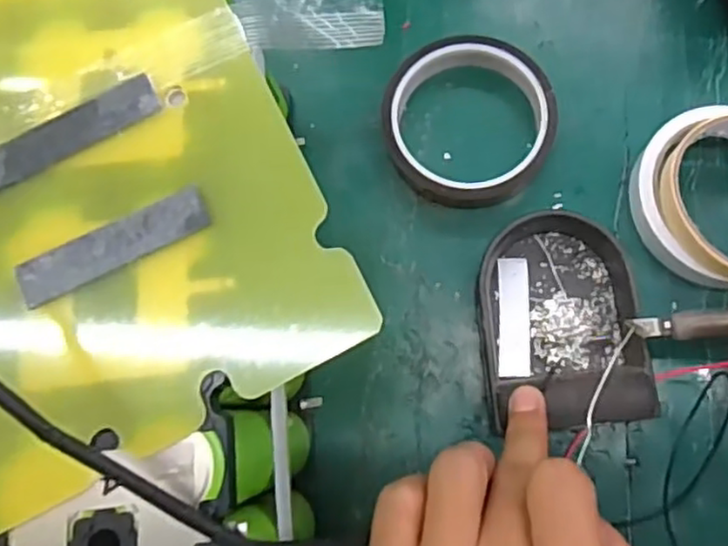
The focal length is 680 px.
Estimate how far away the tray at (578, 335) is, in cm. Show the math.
Opposite edges: (564, 211), (564, 431)
Actual size: about 10.6 cm
Size in the image = 431 - 211 = 220 px
Depth = focal length * actual size / size in the image = 680 * 10.6 / 220 = 32.8 cm
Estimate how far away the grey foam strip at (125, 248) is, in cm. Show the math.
Opposite edges: (21, 290), (207, 205)
Actual size: about 6.4 cm
Size in the image = sqrt((207 - 21)^2 + (290 - 205)^2) = 205 px
Depth = focal length * actual size / size in the image = 680 * 6.4 / 205 = 21.2 cm
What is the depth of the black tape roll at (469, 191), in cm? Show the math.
Opposite edges: (381, 118), (557, 118)
Actual size: about 9.5 cm
Size in the image = 557 - 381 = 176 px
Depth = focal length * actual size / size in the image = 680 * 9.5 / 176 = 36.7 cm
